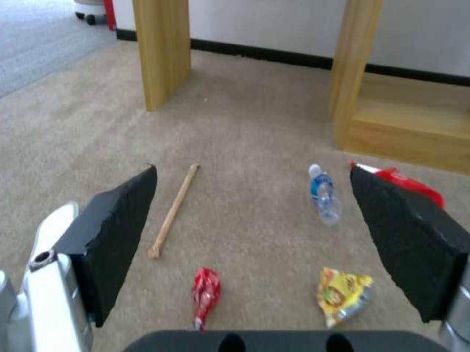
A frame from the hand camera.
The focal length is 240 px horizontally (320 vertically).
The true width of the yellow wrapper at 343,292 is 3.1 inches.
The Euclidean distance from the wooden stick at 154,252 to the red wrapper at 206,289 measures 5.4 inches.
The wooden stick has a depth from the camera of 18.8 inches.
